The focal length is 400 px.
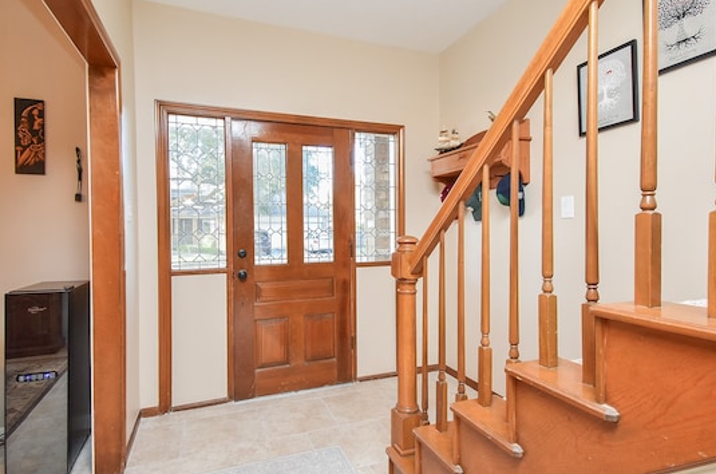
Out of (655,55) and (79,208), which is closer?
(655,55)

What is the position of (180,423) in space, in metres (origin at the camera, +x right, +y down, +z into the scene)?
(-1.14, 1.20, 2.60)

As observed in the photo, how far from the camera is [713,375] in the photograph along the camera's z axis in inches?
23.8

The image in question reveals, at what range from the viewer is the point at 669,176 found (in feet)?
5.52

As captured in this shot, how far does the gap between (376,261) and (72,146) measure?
7.17 feet

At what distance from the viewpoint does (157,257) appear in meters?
2.77

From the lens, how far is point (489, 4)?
2793 mm

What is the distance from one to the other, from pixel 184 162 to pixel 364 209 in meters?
1.37

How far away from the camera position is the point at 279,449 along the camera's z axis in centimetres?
225

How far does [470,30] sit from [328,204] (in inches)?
67.6

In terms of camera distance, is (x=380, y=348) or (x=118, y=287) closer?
(x=118, y=287)

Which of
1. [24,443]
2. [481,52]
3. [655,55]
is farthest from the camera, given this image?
[481,52]

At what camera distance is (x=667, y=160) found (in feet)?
5.55

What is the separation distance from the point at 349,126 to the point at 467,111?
3.05 ft

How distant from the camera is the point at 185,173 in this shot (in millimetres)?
2874

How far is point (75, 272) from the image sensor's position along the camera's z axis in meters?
2.57

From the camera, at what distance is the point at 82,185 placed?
102 inches

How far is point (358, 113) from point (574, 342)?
226cm

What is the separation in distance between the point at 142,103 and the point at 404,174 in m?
1.94

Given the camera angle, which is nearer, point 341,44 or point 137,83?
point 137,83

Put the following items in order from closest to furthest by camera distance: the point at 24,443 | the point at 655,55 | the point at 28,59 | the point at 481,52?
the point at 655,55, the point at 24,443, the point at 28,59, the point at 481,52

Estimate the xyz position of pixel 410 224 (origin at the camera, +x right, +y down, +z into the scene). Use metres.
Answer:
(0.45, -0.10, 3.41)

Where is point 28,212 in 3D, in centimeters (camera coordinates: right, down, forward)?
(-195, -14, 250)
